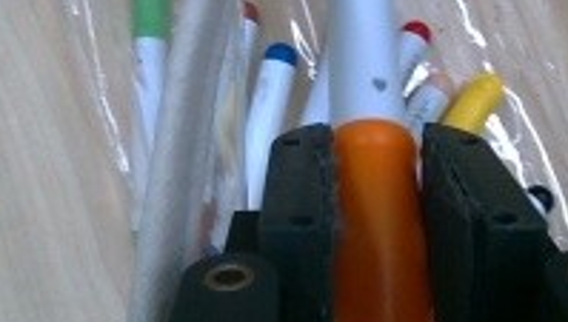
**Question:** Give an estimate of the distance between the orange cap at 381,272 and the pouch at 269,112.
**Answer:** Around 177 mm.

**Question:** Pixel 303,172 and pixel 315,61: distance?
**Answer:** Around 196 mm.

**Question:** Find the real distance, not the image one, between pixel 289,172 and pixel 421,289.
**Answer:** Around 26 mm.

